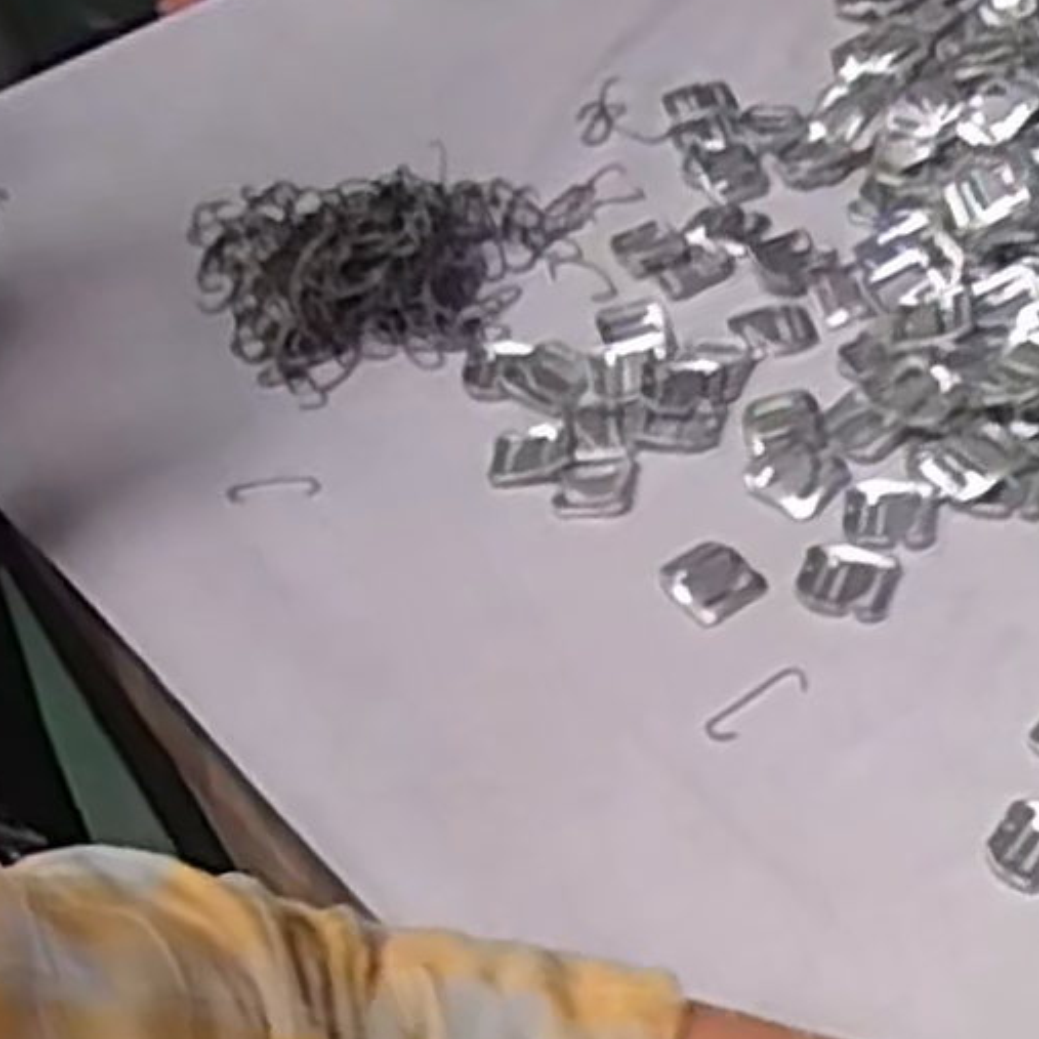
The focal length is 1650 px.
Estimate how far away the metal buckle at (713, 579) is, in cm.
61.5
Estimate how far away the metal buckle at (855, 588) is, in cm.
60.9
